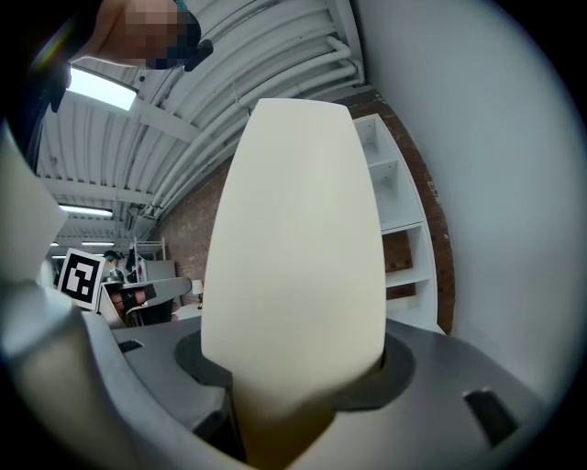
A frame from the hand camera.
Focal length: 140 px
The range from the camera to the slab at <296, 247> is 63mm.
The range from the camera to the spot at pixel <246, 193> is 71mm.
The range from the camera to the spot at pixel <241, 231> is 66mm.
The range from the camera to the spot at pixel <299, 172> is 73mm.
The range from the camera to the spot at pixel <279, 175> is 73mm.
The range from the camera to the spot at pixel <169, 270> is 1902mm.
